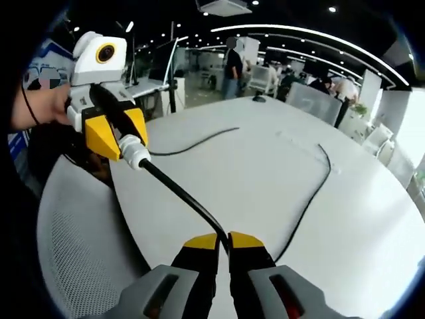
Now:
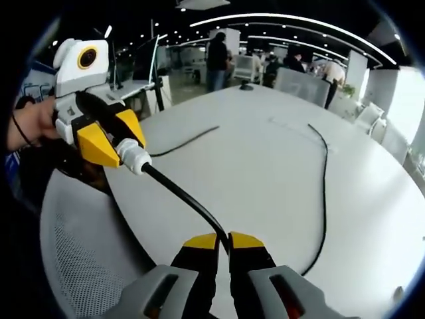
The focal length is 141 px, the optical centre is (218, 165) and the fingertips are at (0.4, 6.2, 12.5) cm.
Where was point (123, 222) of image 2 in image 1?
[121, 217]
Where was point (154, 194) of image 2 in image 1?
[154, 193]
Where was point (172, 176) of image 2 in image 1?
[174, 177]
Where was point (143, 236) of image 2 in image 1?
[140, 235]
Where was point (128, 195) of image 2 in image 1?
[129, 191]
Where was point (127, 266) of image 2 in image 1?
[123, 267]
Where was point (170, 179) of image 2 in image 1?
[172, 180]
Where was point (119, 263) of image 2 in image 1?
[115, 262]
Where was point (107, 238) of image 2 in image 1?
[104, 230]
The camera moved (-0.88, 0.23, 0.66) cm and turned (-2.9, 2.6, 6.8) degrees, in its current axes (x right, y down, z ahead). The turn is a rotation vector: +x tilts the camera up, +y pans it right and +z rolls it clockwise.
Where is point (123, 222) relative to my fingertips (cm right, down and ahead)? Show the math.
Match in image 1: (121, 217)
Lens distortion: too large to triangulate
Depth by eye: about 24.7 cm
Right of the camera: about -21.8 cm
Down from the camera: about 13.1 cm
From the fingertips = (right, down, depth) - fingertips = (-21.8, 13.1, 24.7) - (0.4, 6.2, 12.5) = (-22.2, 6.9, 12.2) cm
Between the fingers? no
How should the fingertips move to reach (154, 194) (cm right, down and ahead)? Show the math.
Match in image 1: (154, 193)
Lens distortion: small
Without the rotation = (154, 193) rotated by (2.9, -2.6, -6.8) degrees = (150, 194)
Parallax in x = 150 - 154 = -4 px, too small to triangulate
Depth by eye: about 28.6 cm
Right of the camera: about -14.3 cm
Down from the camera: about 6.5 cm
From the fingertips = (right, down, depth) - fingertips = (-14.3, 6.5, 28.6) - (0.4, 6.2, 12.5) = (-14.7, 0.3, 16.1) cm
Between the fingers? no
